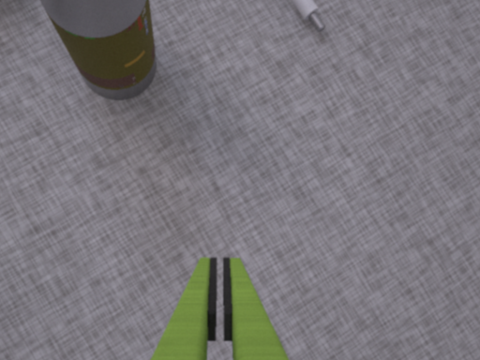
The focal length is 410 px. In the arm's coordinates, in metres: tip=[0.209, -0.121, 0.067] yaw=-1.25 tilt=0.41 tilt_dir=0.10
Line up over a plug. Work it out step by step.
Plug: at (304, 4)
Where the gripper would land: (202, 262)
Gap right in the image ≈ 0.057 m
Gap up in the image ≈ 0.149 m
Image right, in the arm's axes = (cos(yaw), sin(yaw)) = (cos(-1.25), sin(-1.25)) = (0.315, -0.949)
Image up, in the arm's axes = (-sin(yaw), cos(yaw)) = (0.949, 0.315)
Move = gap right × image right + gap up × image up = 0.057 × (0.315, -0.949) + 0.149 × (0.949, 0.315) = (0.159, -0.007) m
New position = tip + move = (0.209, -0.121) + (0.159, -0.007) = (0.368, -0.128) m
Length of the move = √(0.159² + (-0.007)²) = 0.159 m
Lined up already (within 0.02 m)? 0.159 ≥ 0.02, so no
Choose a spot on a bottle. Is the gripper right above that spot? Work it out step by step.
Bottle: at (105, 34)
Where the gripper would land: (202, 262)
Gap right in the image ≈ -0.043 m
Gap up in the image ≈ 0.090 m
Image right, in the arm's axes = (cos(yaw), sin(yaw)) = (cos(-1.25), sin(-1.25)) = (0.315, -0.949)
Image up, in the arm's axes = (-sin(yaw), cos(yaw)) = (0.949, 0.315)
Move = gap right × image right + gap up × image up = -0.043 × (0.315, -0.949) + 0.090 × (0.949, 0.315) = (0.072, 0.069) m
New position = tip + move = (0.209, -0.121) + (0.072, 0.069) = (0.281, -0.052) m
Length of the move = √(0.072² + 0.069²) = 0.100 m
Lined up (within 0.02 m)? 0.100 ≥ 0.02, so no
